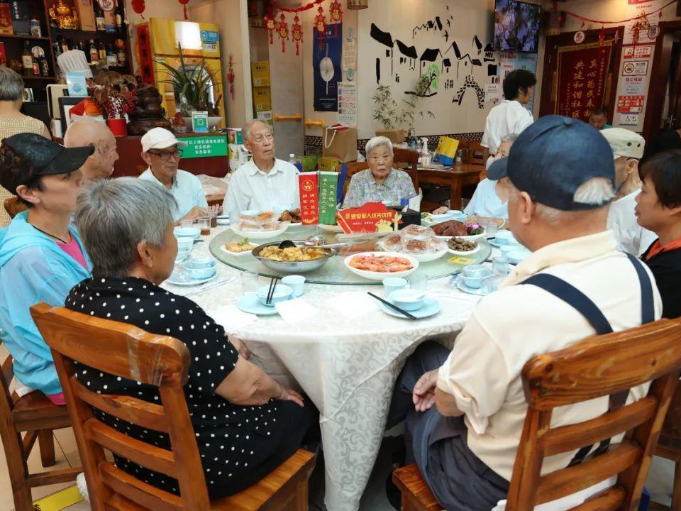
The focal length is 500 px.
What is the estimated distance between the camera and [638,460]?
3.45 ft

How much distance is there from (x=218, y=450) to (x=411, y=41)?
607 centimetres

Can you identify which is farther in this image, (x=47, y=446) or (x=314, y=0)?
(x=314, y=0)

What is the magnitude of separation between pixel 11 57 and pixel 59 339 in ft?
19.6

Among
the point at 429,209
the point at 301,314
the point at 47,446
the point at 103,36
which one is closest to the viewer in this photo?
the point at 301,314

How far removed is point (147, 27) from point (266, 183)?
11.1 feet

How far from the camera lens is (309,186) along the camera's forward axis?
2.44 m

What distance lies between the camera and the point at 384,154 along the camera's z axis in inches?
133

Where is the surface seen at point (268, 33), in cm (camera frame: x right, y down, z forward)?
(-94, -290, 651)

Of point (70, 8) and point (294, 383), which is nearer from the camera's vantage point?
point (294, 383)

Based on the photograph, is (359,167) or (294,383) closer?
(294,383)

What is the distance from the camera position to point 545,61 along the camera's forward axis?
25.6 feet

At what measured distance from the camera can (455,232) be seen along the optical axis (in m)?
2.30

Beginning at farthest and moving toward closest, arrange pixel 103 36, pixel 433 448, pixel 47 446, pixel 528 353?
1. pixel 103 36
2. pixel 47 446
3. pixel 433 448
4. pixel 528 353

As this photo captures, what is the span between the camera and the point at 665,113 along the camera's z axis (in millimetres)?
6946

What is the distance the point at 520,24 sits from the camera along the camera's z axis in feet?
23.5

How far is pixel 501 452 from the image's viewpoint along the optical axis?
3.51 feet

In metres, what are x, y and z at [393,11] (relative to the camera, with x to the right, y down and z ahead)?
(0.64, -2.94, 5.96)

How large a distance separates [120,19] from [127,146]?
317 centimetres

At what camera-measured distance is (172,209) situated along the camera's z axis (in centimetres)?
133

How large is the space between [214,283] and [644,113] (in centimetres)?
699

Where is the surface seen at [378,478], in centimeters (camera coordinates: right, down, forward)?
(15, 88, 197)

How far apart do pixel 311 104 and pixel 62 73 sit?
9.39 feet
